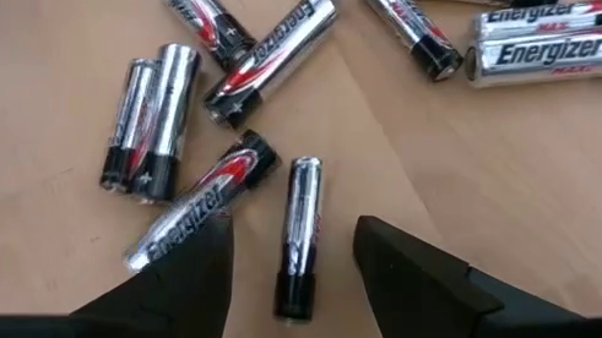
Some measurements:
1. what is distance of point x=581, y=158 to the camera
0.110 meters.
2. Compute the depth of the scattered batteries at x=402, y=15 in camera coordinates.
0.119 meters.
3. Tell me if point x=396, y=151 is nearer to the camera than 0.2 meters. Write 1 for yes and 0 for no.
1
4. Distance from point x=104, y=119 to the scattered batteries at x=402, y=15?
0.097 meters.
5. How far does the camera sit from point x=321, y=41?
0.125 meters.
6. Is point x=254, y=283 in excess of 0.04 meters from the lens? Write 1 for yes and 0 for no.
1
